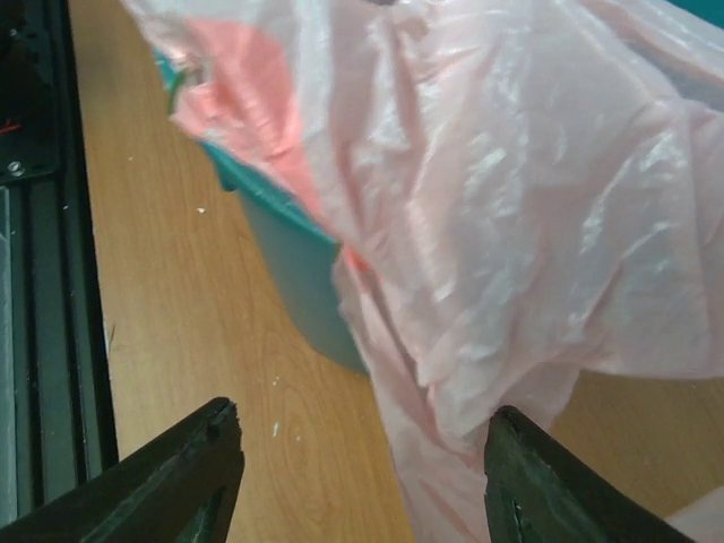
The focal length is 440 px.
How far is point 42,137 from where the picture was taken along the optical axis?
16.72 inches

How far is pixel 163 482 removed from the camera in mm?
63

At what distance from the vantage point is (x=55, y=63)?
46.8cm

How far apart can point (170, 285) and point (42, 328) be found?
0.105 metres

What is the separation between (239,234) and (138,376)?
147mm

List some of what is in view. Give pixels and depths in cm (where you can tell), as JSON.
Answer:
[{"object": "black rail", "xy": [34, 226], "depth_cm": 39.6}, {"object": "bin wall", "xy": [294, 283]}]

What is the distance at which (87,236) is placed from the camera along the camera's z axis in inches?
15.66

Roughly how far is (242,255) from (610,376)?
0.345 metres

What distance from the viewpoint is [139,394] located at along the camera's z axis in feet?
1.136

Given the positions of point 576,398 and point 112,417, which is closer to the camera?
point 112,417

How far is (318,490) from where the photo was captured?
1.086 ft

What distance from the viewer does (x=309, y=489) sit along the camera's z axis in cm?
33.1

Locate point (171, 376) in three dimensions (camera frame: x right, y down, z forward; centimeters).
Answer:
(-15.3, 8.6, 35.4)

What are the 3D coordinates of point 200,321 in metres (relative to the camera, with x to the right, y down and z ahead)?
(-0.136, 0.045, 0.374)

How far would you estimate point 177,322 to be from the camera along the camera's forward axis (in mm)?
372

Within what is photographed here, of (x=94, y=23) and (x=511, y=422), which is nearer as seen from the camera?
(x=511, y=422)

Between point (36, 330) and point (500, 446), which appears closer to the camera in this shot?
point (500, 446)

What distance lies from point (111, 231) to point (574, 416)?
0.438 meters
